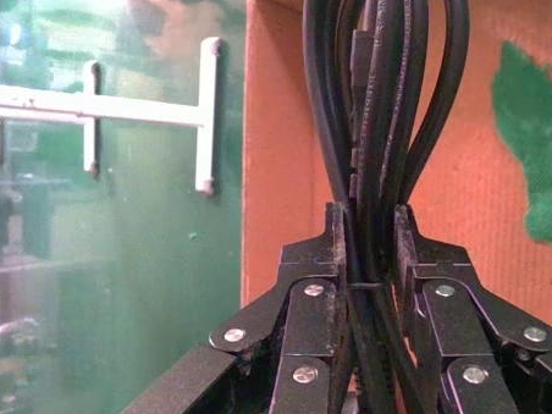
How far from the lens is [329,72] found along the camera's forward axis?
0.152m

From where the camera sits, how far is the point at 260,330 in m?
0.109

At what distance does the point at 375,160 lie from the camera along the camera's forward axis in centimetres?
14.3

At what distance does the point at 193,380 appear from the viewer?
0.096 m
